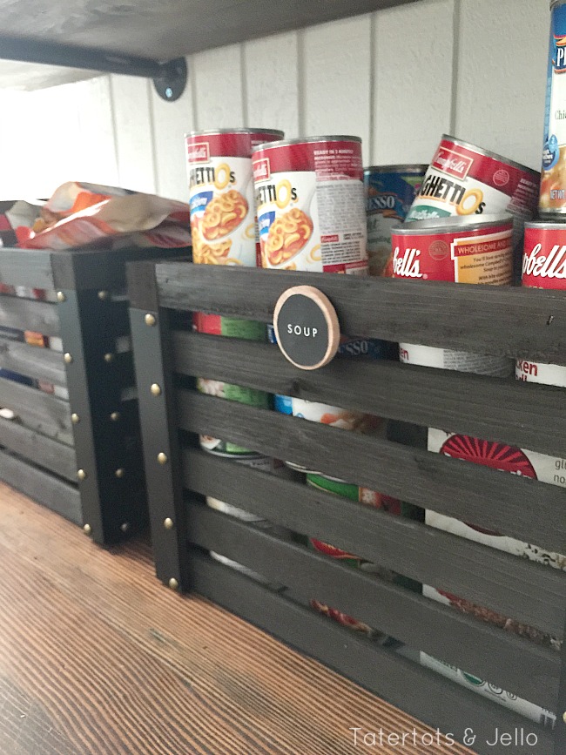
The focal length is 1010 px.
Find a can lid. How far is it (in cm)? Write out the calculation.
Pixel: (452, 225)
Endpoints: (391, 229), (512, 219)
Size in the image = sqrt((512 - 391)**2 + (229 - 219)**2) = 121 px
True size ~ 8.2 cm
Distance from the camera = focal length * true size / size in the image = 1010 * 8.2 / 121 = 68.4 cm
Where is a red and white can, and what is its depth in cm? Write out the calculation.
Pixel: (455, 266)
Endpoints: (454, 218), (455, 369)
Size in the image = sqrt((455 - 454)**2 + (369 - 218)**2) = 151 px
True size ~ 10.1 cm
Distance from the camera = focal length * true size / size in the image = 1010 * 10.1 / 151 = 67.6 cm
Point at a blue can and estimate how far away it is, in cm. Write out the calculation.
Pixel: (387, 207)
Endpoints: (371, 274), (398, 165)
Size in the image = sqrt((398 - 371)**2 + (274 - 165)**2) = 112 px
True size ~ 8.9 cm
Distance from the camera = focal length * true size / size in the image = 1010 * 8.9 / 112 = 80.3 cm
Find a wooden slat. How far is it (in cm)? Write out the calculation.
Pixel: (387, 540)
Endpoints: (183, 461), (564, 608)
Size in the image = sqrt((564 - 183)**2 + (608 - 461)**2) = 408 px
True size ~ 29.2 cm
Distance from the camera = focal length * true size / size in the image = 1010 * 29.2 / 408 = 72.3 cm
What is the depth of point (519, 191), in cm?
72.4
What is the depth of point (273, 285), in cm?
73.9
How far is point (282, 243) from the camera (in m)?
0.740
